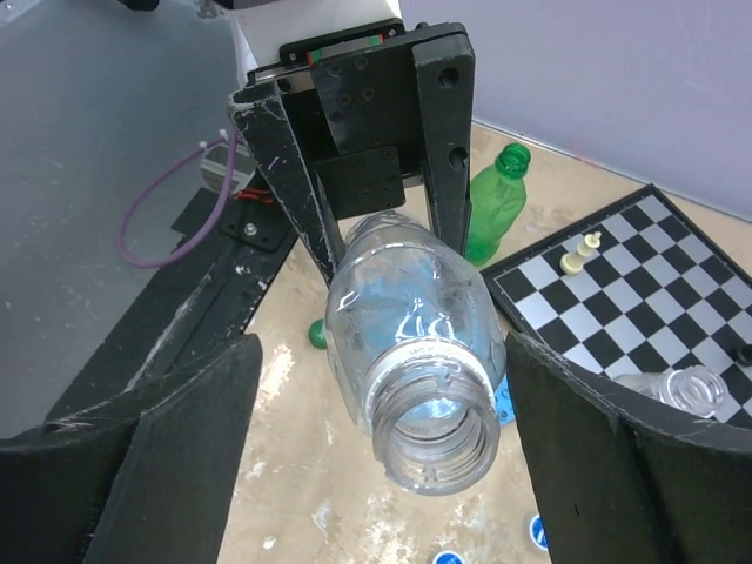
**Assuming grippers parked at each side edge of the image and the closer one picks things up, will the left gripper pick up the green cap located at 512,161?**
no

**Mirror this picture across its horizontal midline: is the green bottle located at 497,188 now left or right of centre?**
right

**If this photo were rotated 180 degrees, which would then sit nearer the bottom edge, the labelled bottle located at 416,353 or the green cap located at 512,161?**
the green cap

